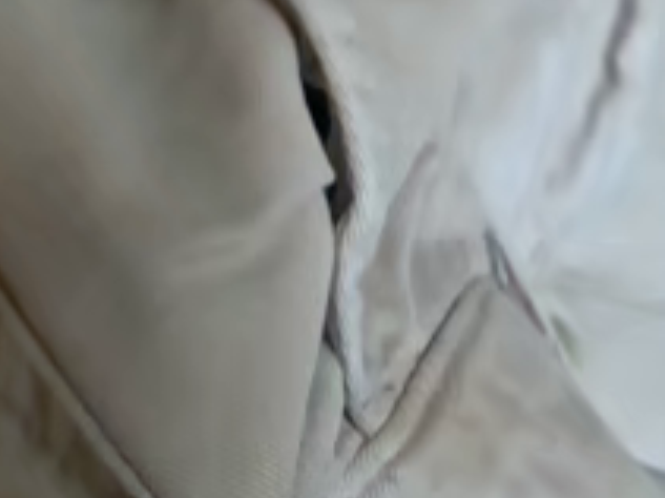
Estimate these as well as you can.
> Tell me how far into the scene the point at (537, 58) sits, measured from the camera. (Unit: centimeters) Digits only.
29.6
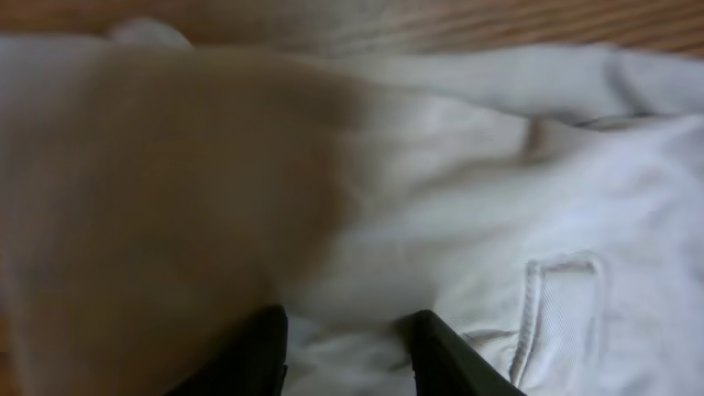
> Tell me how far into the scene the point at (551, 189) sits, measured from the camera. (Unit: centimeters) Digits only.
10.3
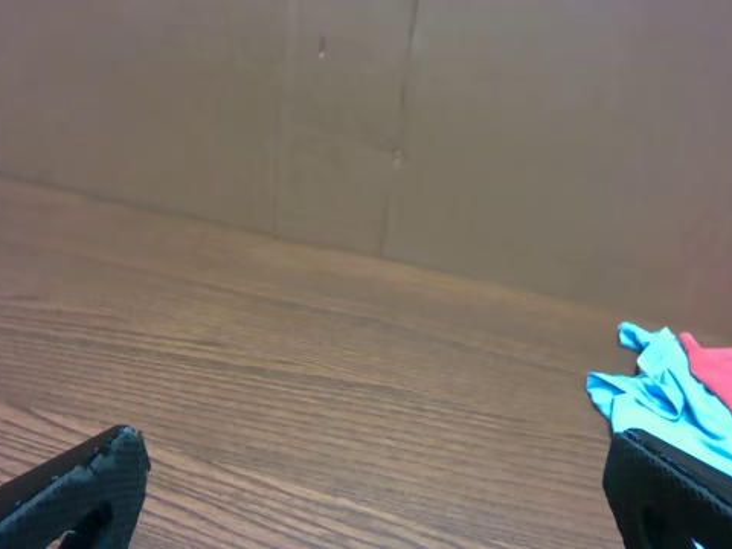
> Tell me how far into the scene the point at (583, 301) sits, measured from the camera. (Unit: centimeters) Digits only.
60.4
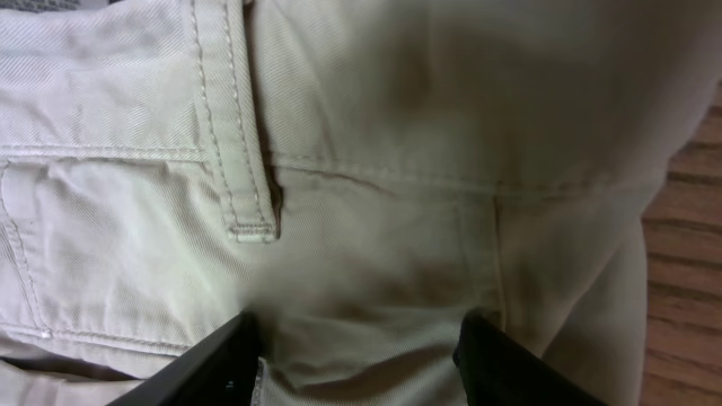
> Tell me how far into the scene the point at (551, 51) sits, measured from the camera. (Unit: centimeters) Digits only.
7.7
